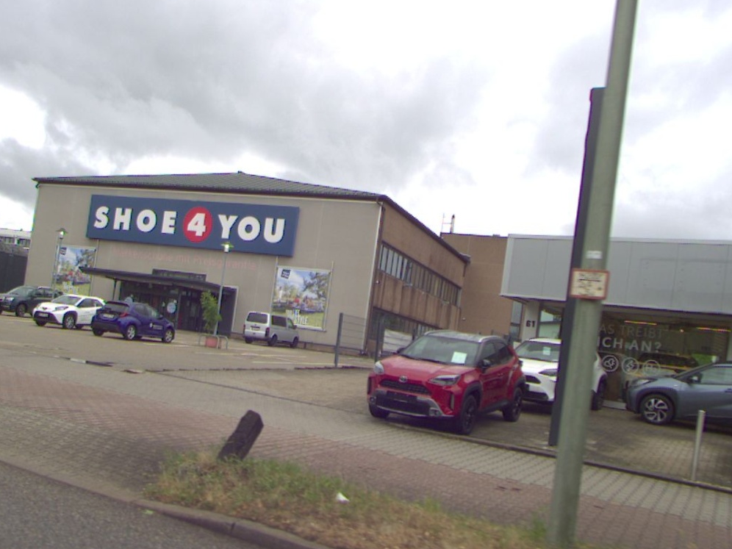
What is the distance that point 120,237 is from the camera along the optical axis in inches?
2131

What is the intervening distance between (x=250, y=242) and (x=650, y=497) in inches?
1715

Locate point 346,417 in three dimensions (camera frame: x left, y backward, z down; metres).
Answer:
(0.34, -12.02, 2.29)

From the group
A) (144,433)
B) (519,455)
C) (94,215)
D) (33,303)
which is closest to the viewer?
(144,433)

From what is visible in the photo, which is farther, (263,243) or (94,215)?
(94,215)

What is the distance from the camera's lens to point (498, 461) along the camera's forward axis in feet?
31.9

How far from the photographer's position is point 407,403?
11.5 meters

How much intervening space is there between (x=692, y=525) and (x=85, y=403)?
767 centimetres

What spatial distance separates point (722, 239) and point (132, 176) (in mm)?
50327

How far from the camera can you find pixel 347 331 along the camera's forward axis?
47.3 meters

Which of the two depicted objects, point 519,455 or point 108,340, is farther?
point 108,340

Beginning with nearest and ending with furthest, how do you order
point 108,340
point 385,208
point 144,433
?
point 144,433, point 108,340, point 385,208

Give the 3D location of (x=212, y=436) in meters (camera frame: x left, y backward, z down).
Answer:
(1.88, -8.64, 1.90)

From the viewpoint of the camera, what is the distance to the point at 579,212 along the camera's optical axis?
39.0 ft

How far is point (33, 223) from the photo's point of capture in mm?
57580

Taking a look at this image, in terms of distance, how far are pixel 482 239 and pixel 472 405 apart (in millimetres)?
60515

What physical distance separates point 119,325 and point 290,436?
19671mm

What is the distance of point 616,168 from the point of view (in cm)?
532

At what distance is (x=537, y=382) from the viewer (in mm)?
15651

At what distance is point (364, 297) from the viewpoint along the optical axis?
4727 centimetres

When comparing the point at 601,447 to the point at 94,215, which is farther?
the point at 94,215

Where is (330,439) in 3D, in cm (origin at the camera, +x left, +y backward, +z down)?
(50, -968, 215)

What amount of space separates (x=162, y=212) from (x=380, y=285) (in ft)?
57.4
